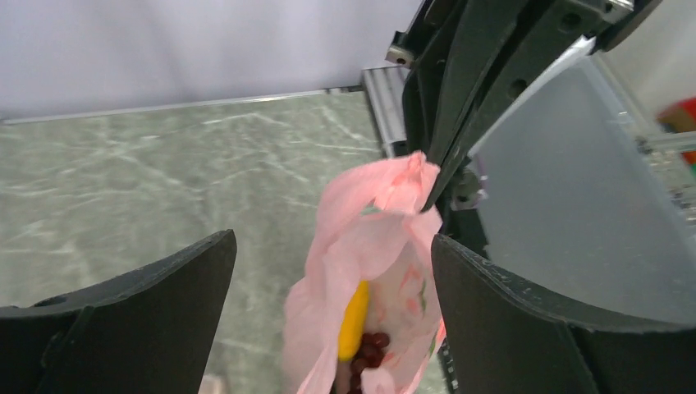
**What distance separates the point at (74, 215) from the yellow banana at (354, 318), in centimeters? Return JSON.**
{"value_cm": 47}

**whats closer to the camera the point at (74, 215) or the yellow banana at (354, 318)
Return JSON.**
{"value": "yellow banana at (354, 318)"}

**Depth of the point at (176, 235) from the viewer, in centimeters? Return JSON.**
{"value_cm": 55}

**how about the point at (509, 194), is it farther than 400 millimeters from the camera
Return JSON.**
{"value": true}

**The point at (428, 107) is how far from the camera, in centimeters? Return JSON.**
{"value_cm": 20}

